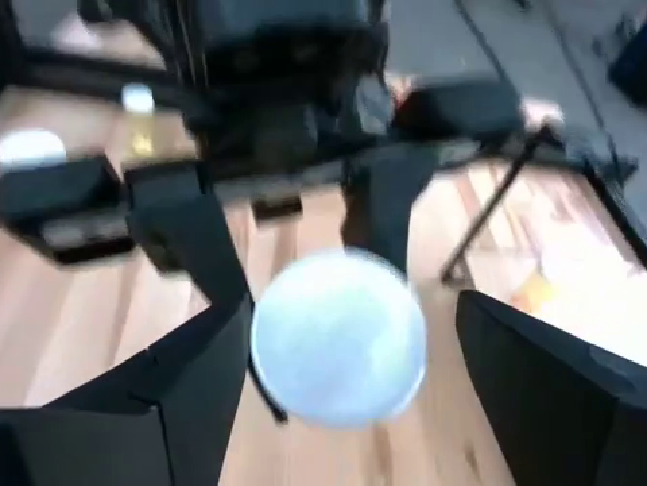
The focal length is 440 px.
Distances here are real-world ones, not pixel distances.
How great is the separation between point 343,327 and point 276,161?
71mm

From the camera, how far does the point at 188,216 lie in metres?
0.136

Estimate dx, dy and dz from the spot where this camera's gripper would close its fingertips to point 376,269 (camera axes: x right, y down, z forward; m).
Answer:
(0.004, -0.011, 0.008)

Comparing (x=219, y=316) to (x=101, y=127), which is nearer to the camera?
(x=219, y=316)

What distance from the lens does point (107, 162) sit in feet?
0.453

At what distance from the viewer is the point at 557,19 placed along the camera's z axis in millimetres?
4040

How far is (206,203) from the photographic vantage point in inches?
5.37

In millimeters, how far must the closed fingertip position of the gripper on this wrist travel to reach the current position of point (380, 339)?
7

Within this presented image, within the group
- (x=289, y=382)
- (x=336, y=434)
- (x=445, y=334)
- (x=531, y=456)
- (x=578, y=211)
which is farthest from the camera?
(x=578, y=211)

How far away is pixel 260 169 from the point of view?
6.22 inches

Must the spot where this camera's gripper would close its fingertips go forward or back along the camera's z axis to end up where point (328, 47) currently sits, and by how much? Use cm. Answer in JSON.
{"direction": "forward", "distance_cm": 2.1}

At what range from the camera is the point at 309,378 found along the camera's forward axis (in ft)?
0.348

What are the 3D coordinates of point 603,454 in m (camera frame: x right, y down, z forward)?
(0.039, 0.029, 0.061)

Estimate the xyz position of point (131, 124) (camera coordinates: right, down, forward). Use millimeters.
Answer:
(-210, -129, 474)

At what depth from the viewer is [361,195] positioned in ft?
0.529

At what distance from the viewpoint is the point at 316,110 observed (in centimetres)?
15.5

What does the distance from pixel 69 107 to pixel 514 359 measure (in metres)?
0.531

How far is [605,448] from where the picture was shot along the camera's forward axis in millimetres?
60

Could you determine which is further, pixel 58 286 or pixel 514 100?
pixel 58 286

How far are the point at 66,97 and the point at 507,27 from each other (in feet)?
12.937

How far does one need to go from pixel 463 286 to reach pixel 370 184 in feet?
0.995

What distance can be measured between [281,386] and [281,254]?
0.300m

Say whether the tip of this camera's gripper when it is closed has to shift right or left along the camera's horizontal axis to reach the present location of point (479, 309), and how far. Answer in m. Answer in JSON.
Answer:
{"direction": "right", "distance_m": 0.023}

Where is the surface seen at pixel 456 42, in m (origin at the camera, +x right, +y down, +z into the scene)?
(0.945, -1.425, 3.091)

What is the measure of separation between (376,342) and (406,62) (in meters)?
2.878

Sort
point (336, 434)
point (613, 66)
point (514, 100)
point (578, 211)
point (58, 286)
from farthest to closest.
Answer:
point (613, 66) → point (578, 211) → point (58, 286) → point (336, 434) → point (514, 100)

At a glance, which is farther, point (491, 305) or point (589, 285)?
point (589, 285)
